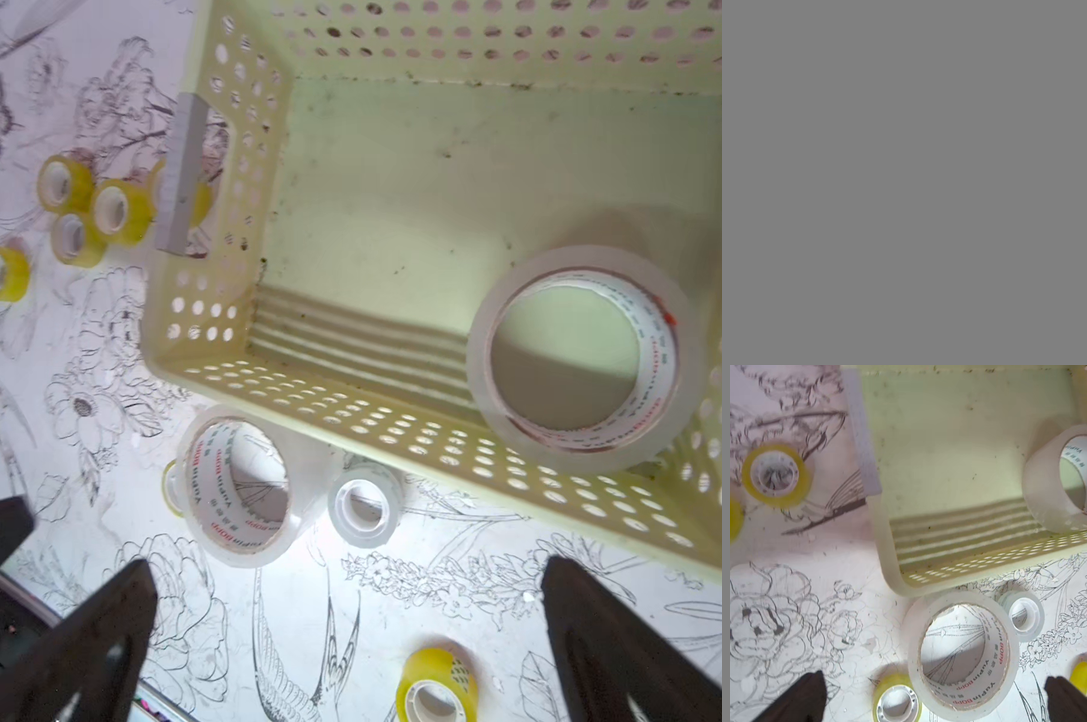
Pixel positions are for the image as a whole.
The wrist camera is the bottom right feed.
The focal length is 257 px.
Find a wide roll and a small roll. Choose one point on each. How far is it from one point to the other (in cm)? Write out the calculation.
Wide roll: at (1037, 490), depth ≈ 26.4 cm
Small roll: at (1039, 620), depth ≈ 25.7 cm
Gap in the image plane ≈ 12.4 cm
Depth gap = 26.4 - 25.7 = 0.7 cm
Distance = sqrt(gap in the image plane^2 + depth gap^2) = sqrt(12.4^2 + 0.7^2) = 12.4 cm
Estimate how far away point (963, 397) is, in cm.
27.5
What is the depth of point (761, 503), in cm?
22.0
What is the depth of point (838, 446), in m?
0.24
